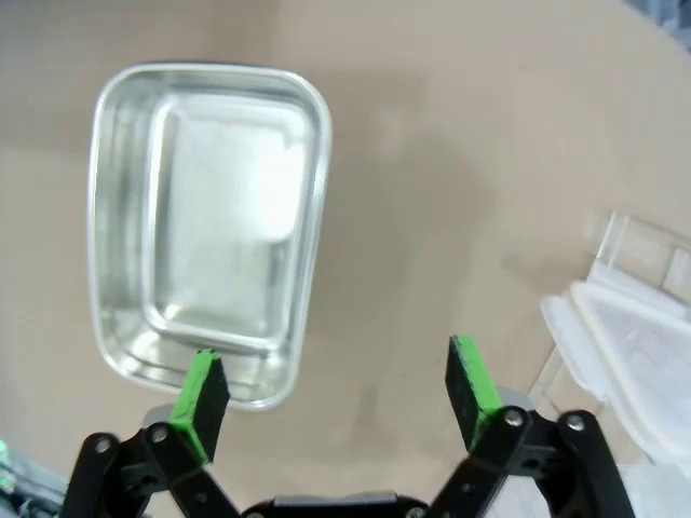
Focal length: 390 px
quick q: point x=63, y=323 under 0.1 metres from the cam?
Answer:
No.
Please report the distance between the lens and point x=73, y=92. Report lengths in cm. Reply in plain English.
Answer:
The depth of point x=73, y=92 is 21.4 centimetres.
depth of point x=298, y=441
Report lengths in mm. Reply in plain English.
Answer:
Point x=298, y=441 has a depth from the camera of 298 millimetres.
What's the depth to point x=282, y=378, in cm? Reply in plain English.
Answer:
The distance from the camera to point x=282, y=378 is 23.5 centimetres.
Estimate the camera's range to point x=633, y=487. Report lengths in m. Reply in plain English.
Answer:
The distance between the lens and point x=633, y=487 is 0.312 metres.
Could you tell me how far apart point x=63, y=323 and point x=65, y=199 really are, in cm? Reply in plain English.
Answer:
A string stretched from point x=63, y=323 to point x=65, y=199 would measure 10.7 centimetres.
